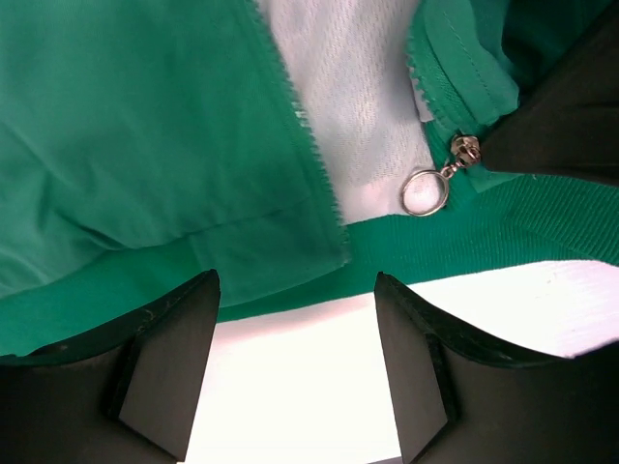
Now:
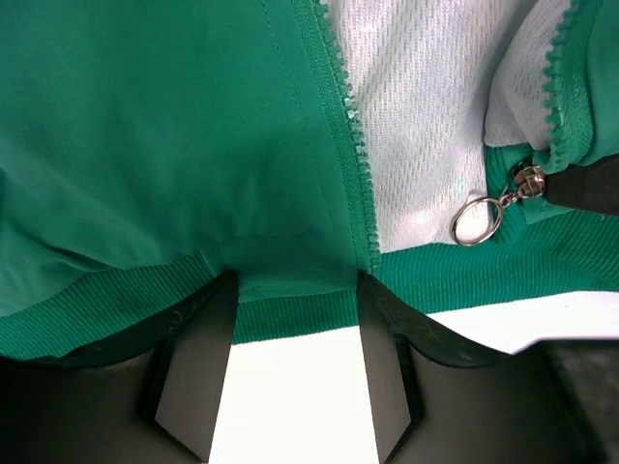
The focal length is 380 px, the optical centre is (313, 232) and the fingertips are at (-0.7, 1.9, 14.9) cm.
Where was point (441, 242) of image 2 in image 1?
[397, 213]
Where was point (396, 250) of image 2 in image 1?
[355, 222]
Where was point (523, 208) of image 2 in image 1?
[470, 177]
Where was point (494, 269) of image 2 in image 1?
[459, 240]
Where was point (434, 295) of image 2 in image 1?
[407, 268]
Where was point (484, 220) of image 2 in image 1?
[433, 192]
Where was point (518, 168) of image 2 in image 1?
[452, 140]
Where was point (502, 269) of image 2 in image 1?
[467, 240]
